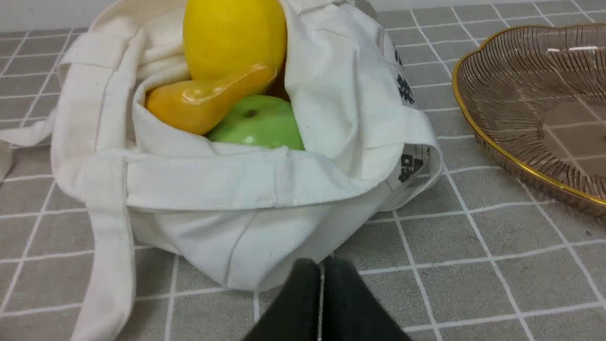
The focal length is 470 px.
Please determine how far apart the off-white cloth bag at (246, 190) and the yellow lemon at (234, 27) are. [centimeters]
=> About 9.6 cm
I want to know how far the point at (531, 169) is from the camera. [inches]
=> About 11.6 in
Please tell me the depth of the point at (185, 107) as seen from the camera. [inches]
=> About 9.9 in
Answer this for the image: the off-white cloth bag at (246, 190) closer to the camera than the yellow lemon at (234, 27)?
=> Yes
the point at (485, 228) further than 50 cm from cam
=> No
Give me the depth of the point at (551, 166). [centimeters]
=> About 34.2 cm
